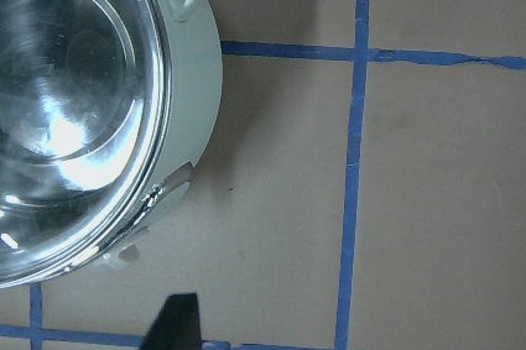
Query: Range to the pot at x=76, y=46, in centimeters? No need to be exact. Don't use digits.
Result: Forty centimetres
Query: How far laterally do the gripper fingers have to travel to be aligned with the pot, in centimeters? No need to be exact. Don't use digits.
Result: Nineteen centimetres to the left
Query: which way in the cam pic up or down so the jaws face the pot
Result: Up
